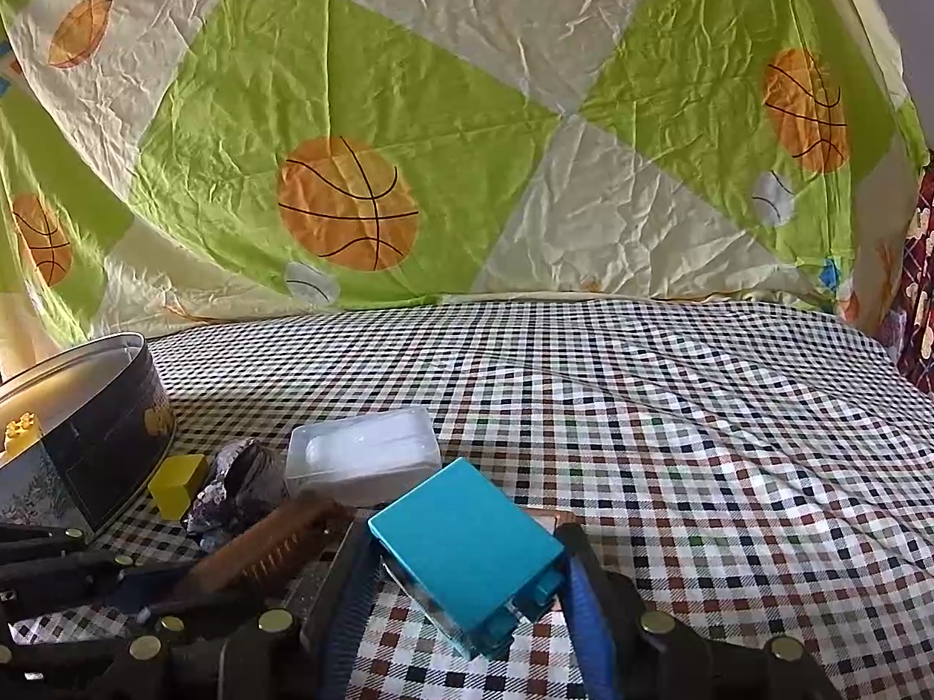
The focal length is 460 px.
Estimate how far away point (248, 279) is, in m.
0.502
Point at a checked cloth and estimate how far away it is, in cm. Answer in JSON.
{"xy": [718, 499], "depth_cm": 20.1}
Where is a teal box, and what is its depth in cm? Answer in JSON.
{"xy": [469, 562], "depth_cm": 10.0}
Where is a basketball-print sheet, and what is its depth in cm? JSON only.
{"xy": [421, 128], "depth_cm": 39.3}
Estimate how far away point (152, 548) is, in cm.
19.2
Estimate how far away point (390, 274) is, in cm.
48.7
